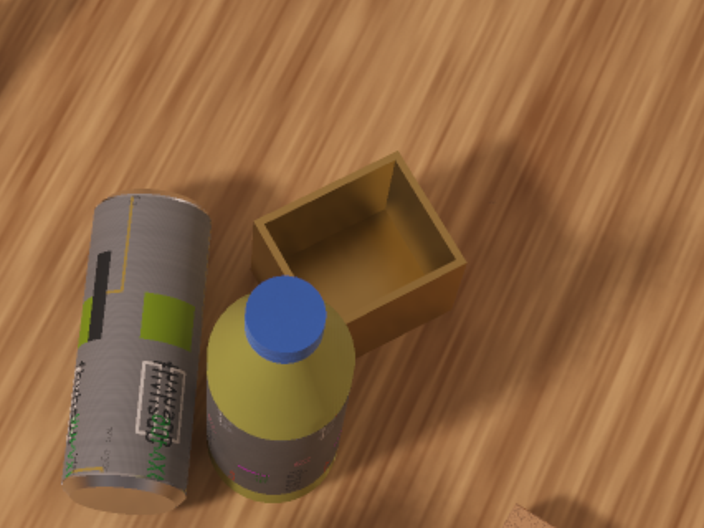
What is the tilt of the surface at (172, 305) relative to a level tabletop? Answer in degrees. 32°
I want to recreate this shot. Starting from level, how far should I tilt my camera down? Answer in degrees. 69°
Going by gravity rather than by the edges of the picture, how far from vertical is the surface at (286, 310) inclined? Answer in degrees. 90°
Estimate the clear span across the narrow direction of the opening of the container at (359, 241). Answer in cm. 5.3 centimeters
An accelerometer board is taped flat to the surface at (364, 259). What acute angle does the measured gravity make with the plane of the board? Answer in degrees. 90°
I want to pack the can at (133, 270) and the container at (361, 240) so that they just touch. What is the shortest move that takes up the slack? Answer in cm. 1.9 centimeters
